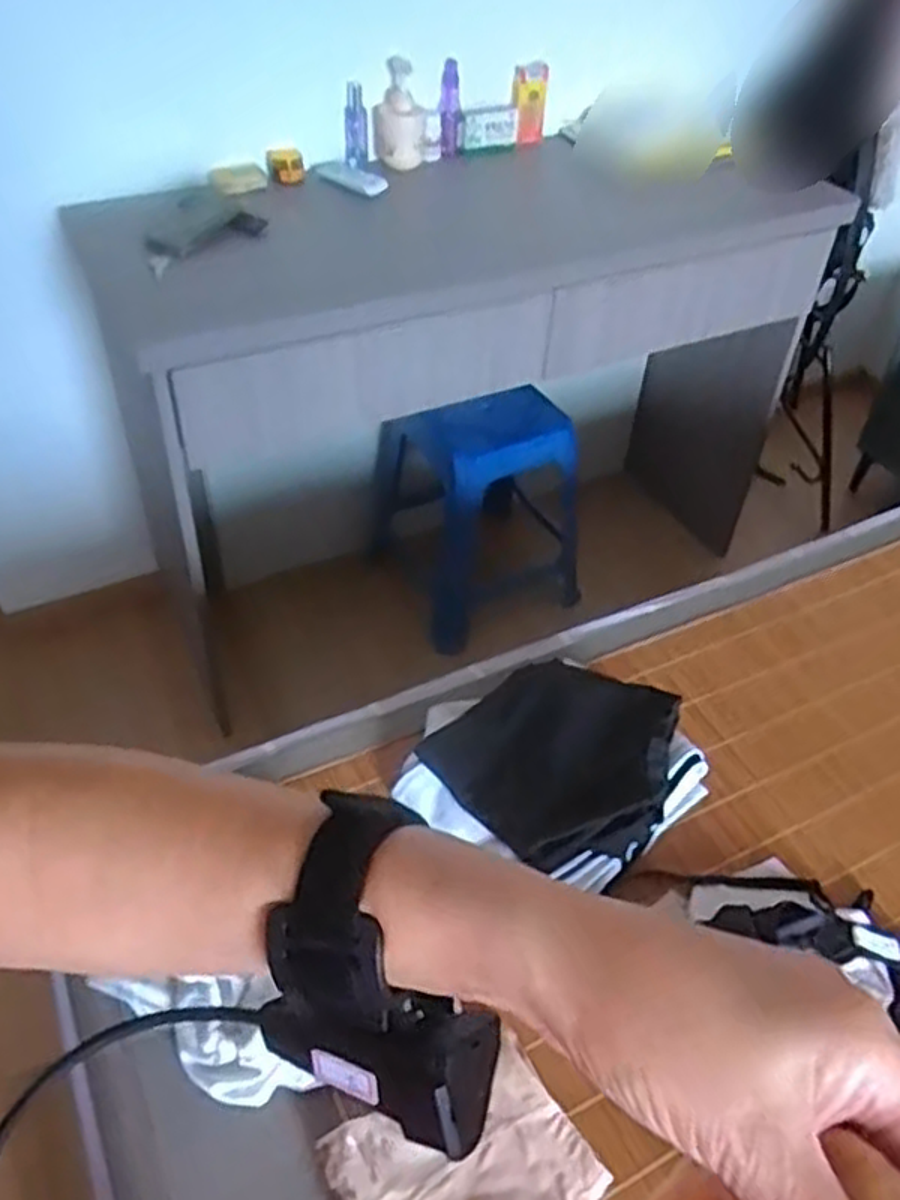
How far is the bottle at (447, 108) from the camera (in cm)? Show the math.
Edges: (449, 58), (449, 157)
Real span ≈ 16.6 cm
Span in pixels = 157 − 58 = 99 px
Focal length ≈ 930 px
Depth = focal length × real span / span in pixels = 930 × 16.6 / 99 = 155.9 cm
